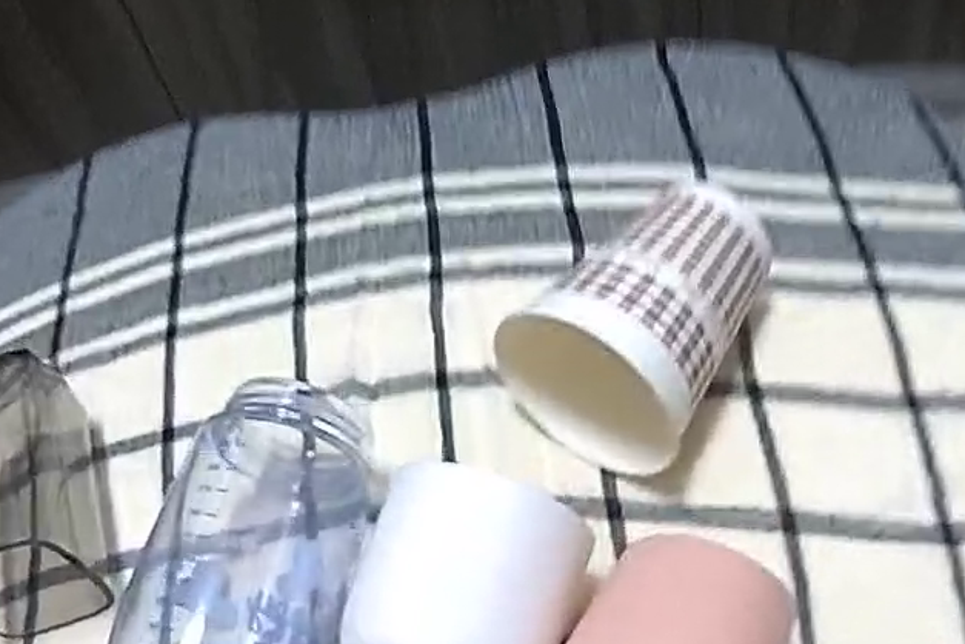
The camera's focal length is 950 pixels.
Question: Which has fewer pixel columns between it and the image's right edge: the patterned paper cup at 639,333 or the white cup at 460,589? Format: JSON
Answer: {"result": "the patterned paper cup"}

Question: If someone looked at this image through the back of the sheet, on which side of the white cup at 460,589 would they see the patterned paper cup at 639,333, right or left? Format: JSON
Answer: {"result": "left"}

